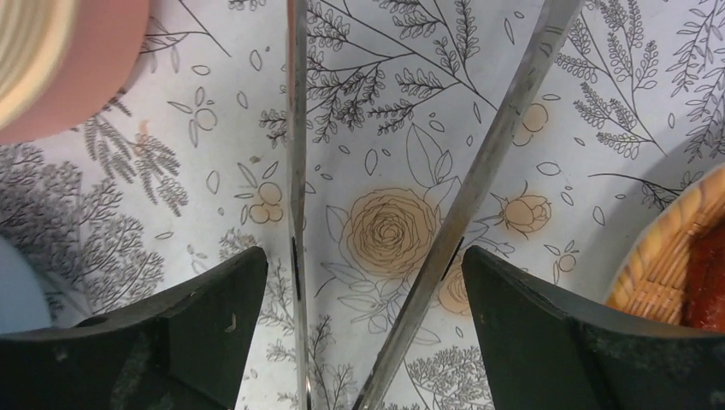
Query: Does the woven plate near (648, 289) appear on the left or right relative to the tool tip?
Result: For the woven plate near (648, 289), it's right.
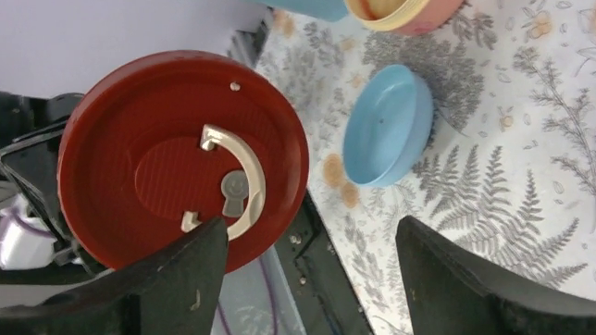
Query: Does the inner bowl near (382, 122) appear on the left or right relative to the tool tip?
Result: For the inner bowl near (382, 122), it's right.
